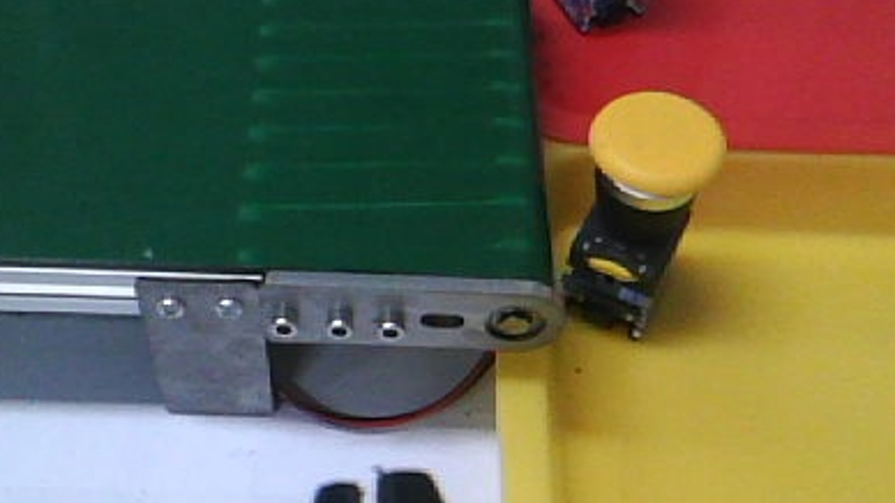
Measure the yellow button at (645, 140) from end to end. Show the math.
Physical span ≈ 3.6 cm
Opposite edges: (594, 123), (719, 164)
Apparent span = √((719 - 594)² + (164 - 123)²) = 132 px
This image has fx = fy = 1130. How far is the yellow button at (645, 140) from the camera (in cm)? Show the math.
Distance = focal length · physical span / apparent span = 1130 · 3.6 / 132 = 30.8 cm
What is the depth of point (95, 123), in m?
0.329
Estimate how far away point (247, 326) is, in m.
0.310
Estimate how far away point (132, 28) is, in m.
0.353
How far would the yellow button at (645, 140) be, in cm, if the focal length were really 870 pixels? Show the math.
Distance = focal length · physical span / apparent span = 870 · 3.6 / 132 = 23.7 cm
